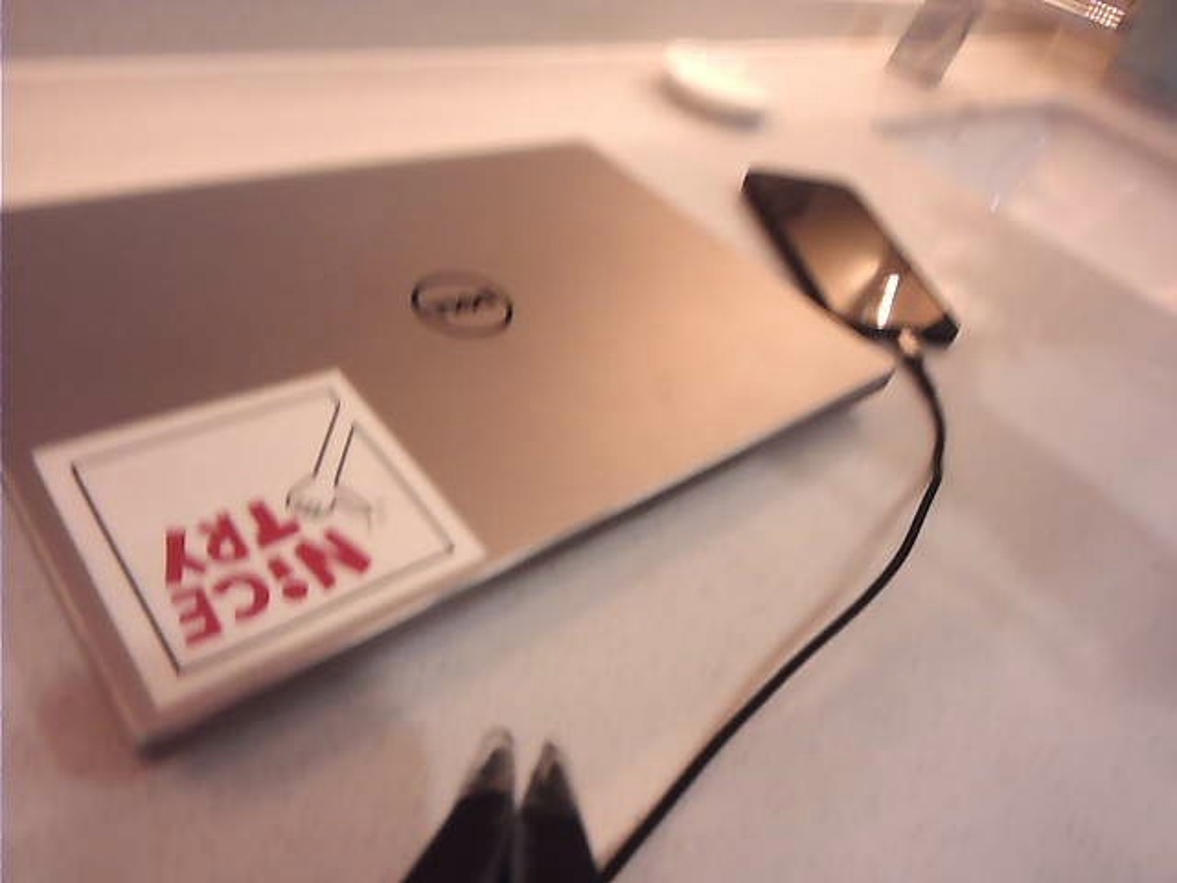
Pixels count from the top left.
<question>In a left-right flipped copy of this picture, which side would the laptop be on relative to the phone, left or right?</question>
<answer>Right.</answer>
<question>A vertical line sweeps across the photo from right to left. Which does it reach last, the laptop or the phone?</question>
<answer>The laptop.</answer>
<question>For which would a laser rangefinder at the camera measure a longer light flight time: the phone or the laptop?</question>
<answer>The phone.</answer>
